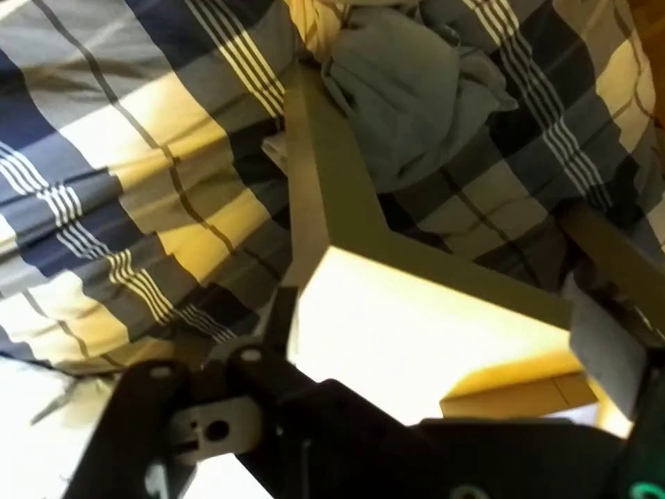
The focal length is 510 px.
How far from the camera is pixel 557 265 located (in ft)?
2.750

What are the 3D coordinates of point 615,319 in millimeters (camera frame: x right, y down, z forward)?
(75, 19, 135)

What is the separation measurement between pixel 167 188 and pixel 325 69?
9.84 inches

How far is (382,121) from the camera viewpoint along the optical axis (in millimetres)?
539

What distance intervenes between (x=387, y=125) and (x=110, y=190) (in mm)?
366

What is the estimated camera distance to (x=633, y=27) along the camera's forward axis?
2.244 ft

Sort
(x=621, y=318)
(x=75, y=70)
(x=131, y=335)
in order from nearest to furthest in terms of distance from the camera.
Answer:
(x=621, y=318), (x=75, y=70), (x=131, y=335)

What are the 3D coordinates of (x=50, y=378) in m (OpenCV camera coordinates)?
(-0.467, 0.214, 0.845)

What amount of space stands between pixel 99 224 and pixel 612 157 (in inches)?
29.49

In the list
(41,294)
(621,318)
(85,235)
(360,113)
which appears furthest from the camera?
(41,294)

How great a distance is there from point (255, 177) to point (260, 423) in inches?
22.65

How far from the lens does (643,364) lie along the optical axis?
0.123 meters

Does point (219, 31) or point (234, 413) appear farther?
point (219, 31)

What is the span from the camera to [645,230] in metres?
0.857

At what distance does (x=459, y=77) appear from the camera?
23.68 inches

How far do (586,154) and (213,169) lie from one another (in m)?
0.536

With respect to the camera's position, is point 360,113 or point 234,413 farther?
point 360,113

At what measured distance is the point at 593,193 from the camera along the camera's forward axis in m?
0.793

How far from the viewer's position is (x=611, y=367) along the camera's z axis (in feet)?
0.445

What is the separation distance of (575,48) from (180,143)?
51.1cm

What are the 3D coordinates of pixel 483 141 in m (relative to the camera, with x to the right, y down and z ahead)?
(0.205, -0.147, 0.687)

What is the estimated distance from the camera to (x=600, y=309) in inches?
5.57

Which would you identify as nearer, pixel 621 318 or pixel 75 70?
pixel 621 318
